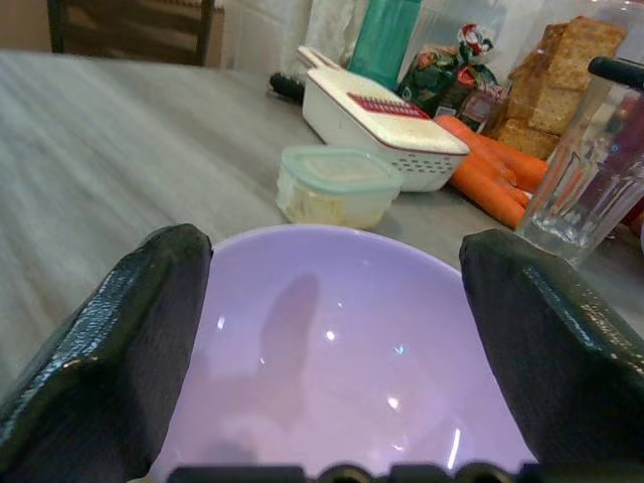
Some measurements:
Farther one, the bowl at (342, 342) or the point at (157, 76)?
the point at (157, 76)
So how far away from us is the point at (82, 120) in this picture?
347 millimetres
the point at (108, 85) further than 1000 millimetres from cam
nope
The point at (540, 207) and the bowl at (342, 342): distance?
248 millimetres
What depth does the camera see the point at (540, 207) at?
347 millimetres
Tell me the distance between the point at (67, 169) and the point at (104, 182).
28 millimetres
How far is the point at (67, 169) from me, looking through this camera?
280 millimetres
